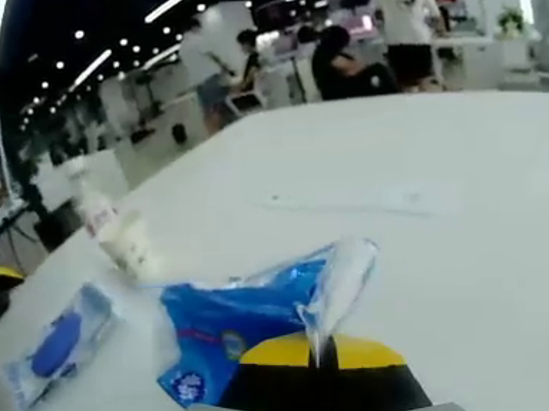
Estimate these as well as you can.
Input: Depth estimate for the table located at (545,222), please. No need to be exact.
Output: approx. 22 centimetres
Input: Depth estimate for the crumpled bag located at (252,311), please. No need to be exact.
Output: approx. 14 centimetres
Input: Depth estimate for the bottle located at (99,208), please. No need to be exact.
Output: approx. 38 centimetres
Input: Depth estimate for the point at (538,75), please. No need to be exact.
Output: approx. 141 centimetres
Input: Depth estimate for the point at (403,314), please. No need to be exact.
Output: approx. 21 centimetres
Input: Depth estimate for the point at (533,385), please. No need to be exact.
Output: approx. 11 centimetres
